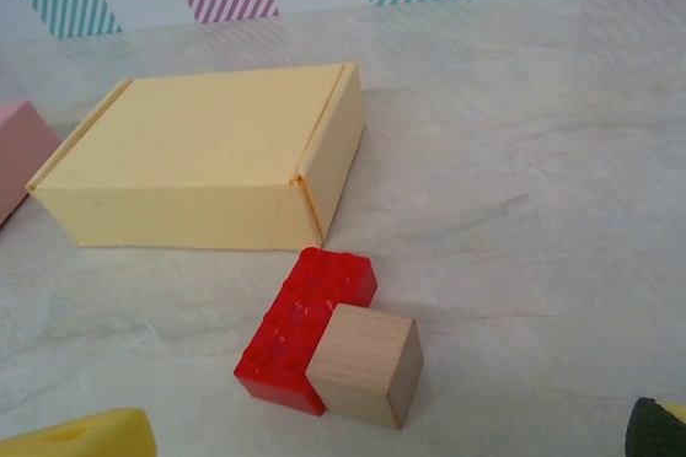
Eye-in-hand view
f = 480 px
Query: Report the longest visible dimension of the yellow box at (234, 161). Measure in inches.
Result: ~6.5 inches
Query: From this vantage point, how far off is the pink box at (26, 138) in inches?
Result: ~12.3 inches
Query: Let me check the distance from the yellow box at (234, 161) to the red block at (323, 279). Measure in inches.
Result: ~3.0 inches
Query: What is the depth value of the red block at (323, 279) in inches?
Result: ~7.7 inches
